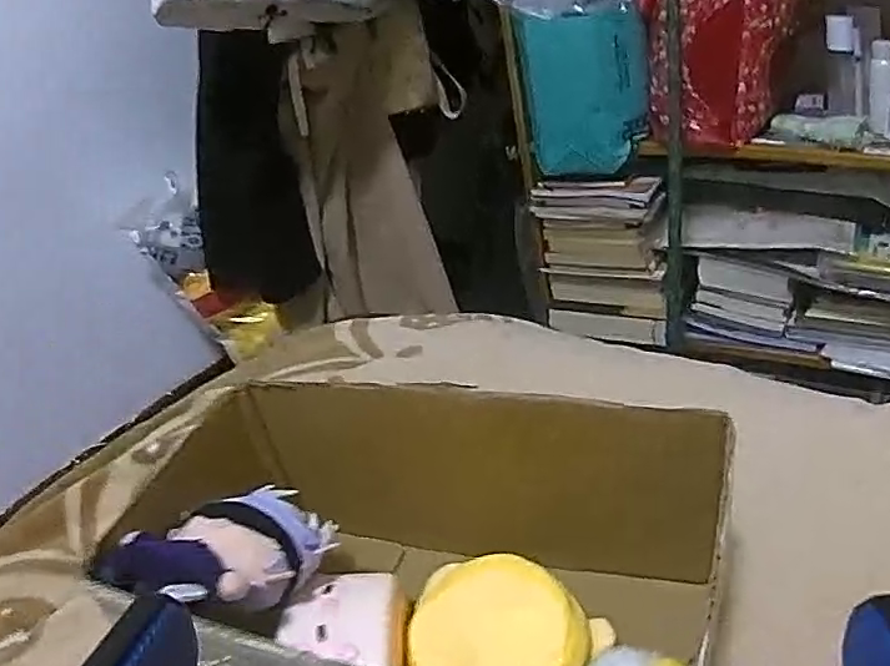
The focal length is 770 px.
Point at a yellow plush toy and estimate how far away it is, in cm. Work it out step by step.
Position in the image: (499, 622)
Edge pixels: (414, 612), (613, 637)
Size in the image = sqrt((613 - 414)**2 + (637 - 612)**2) = 201 px
Real size ~ 8.8 cm
Distance = focal length * real size / size in the image = 770 * 8.8 / 201 = 33.7 cm
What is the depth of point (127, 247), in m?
1.222
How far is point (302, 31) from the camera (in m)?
1.023
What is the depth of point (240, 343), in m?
1.284
